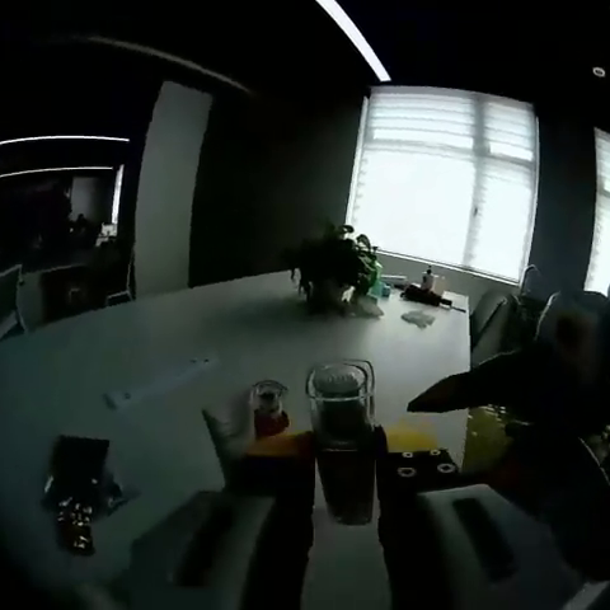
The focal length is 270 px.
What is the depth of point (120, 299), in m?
1.422
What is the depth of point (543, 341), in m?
0.170
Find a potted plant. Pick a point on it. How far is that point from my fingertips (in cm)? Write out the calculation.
Where the fingertips would meet: at (335, 408), depth: about 12.4 cm
Potted plant: at (333, 263), depth: about 103.6 cm
Forward = object depth - fingertip depth = 103.6 - 12.4 = 91.2 cm
Right of the fingertips: about -2.4 cm
Down from the fingertips: about -21.1 cm
Total distance = sqrt(forward^2 + right^2 + down^2) = sqrt(91.2^2 + (-2.4)^2 + (-21.1)^2) = 93.6 cm
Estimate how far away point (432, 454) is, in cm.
7.6
